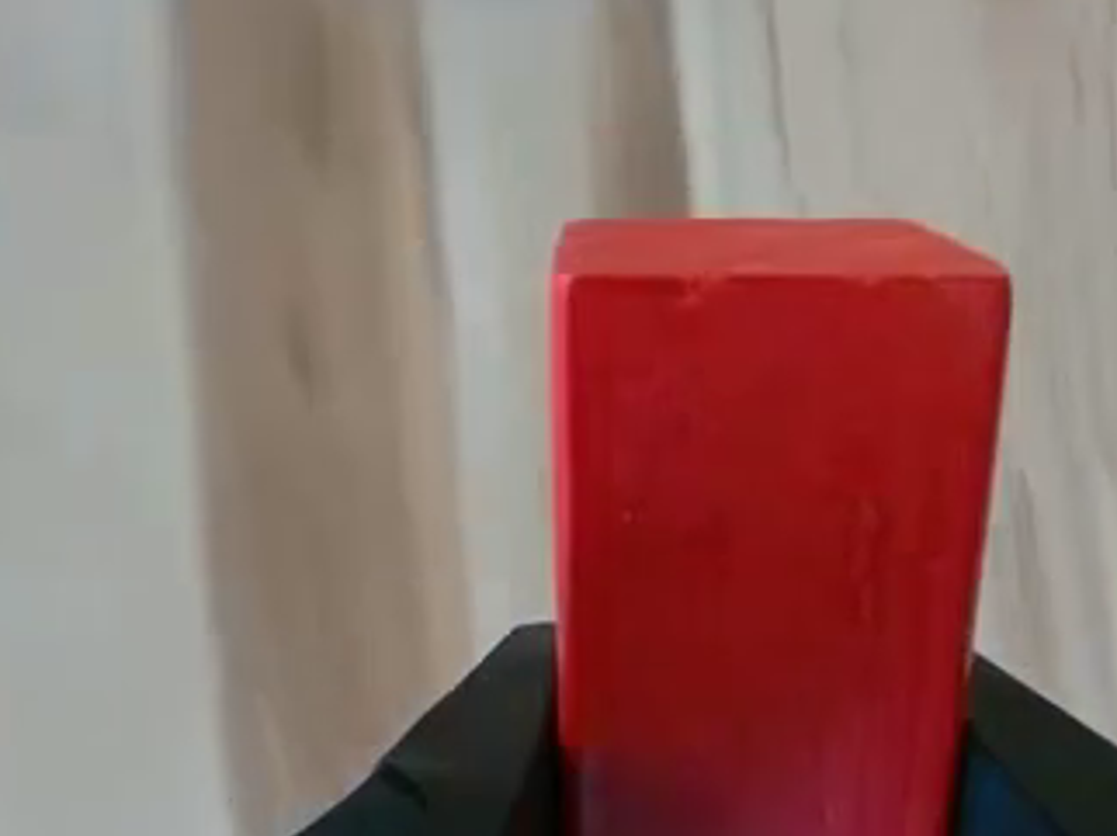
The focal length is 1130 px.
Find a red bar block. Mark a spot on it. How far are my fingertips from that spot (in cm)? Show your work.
Where the fingertips would meet: at (733, 689), depth ~ 11.0 cm
Red bar block: at (778, 359), depth ~ 7.2 cm
Ahead = object depth - fingertip depth = 7.2 - 11.0 = -3.8 cm
Right of the fingertips ~ -0.1 cm
Down from the fingertips ~ -2.8 cm
Distance = sqrt(ahead**2 + right**2 + down**2) = sqrt((-3.8)**2 + (-0.1)**2 + (-2.8)**2) = 4.7 cm
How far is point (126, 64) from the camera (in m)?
0.193
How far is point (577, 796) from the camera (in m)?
0.082
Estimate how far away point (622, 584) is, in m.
0.076
